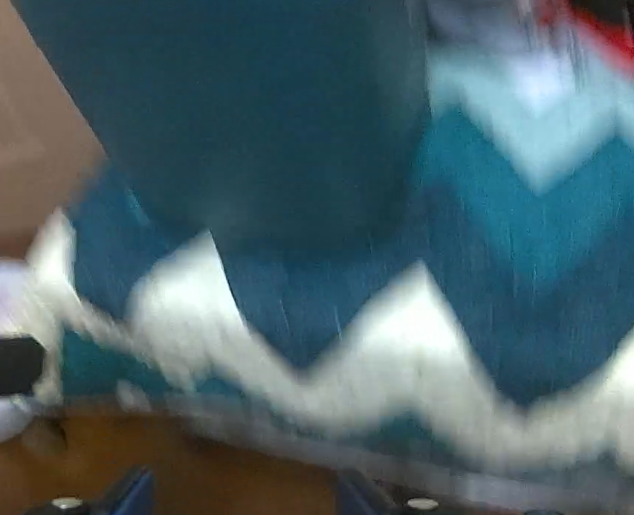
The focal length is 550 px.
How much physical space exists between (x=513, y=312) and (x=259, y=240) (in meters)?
0.156

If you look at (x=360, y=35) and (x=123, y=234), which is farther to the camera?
(x=123, y=234)

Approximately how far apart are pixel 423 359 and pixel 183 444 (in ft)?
1.598

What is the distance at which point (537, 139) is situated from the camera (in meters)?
0.385

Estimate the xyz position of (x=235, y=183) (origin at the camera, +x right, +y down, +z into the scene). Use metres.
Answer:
(-0.044, -0.041, 0.299)

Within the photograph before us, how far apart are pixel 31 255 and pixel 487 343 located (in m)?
0.934

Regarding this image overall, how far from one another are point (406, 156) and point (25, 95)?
667 mm

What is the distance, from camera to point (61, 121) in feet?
2.604

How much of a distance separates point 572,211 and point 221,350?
0.247 meters

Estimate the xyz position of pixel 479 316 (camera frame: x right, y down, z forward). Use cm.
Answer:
(9.0, 3.1, 29.5)

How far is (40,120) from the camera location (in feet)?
2.585

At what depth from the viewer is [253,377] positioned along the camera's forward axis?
35.4 centimetres

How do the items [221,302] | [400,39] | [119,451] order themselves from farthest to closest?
[119,451], [221,302], [400,39]

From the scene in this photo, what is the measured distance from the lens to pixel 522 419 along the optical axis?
0.987 feet

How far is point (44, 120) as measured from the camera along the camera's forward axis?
79.1cm

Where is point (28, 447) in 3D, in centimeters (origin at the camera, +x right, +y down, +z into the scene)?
(-39.5, 25.3, 64.9)

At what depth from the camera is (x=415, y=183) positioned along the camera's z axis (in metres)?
0.366

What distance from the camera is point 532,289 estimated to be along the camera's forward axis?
0.990 ft

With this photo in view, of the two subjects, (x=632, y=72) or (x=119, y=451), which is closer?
(x=632, y=72)

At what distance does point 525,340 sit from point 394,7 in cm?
18.6

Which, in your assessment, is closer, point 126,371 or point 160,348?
point 160,348

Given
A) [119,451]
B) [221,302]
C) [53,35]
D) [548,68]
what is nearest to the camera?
[53,35]

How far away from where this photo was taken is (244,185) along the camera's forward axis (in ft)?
0.980
